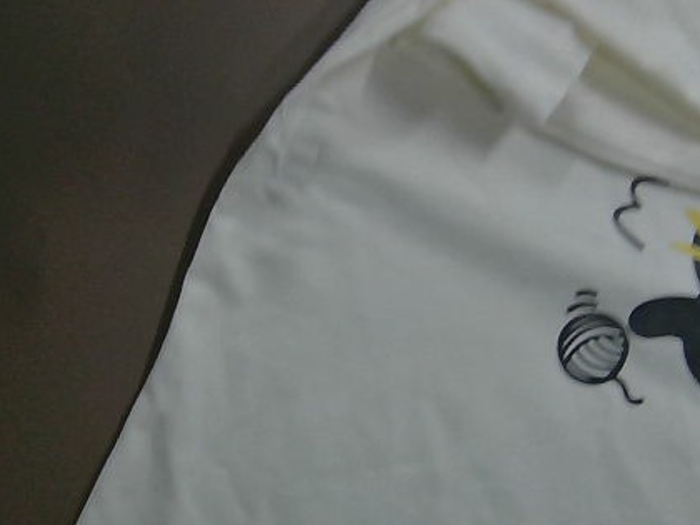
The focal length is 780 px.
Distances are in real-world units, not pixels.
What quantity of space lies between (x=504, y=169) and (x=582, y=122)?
37mm

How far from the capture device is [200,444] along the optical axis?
0.912 feet

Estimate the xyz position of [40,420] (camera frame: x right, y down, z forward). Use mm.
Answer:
(-105, 54, 269)

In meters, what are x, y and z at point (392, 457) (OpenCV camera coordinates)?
(0.016, 0.073, 0.287)

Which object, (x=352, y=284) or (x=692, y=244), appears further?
(x=692, y=244)

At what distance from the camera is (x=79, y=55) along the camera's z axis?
27.4 centimetres

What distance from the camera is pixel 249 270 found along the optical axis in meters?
0.283

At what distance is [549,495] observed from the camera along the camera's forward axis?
29.4 cm

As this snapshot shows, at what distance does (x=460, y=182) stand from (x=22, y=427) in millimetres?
179

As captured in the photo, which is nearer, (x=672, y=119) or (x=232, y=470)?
(x=232, y=470)

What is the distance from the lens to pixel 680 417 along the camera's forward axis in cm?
30.9

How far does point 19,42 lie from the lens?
0.270m

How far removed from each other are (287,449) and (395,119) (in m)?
0.129

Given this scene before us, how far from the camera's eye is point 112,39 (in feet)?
0.905

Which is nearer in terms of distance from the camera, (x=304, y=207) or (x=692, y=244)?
(x=304, y=207)

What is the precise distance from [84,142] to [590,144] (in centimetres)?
18.9

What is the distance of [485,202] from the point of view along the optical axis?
29.7 centimetres

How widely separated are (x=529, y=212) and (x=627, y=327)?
0.062 m

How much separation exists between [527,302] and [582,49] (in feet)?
0.330

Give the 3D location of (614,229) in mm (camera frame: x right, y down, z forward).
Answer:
(105, -13, 304)

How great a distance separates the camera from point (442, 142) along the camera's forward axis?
297mm
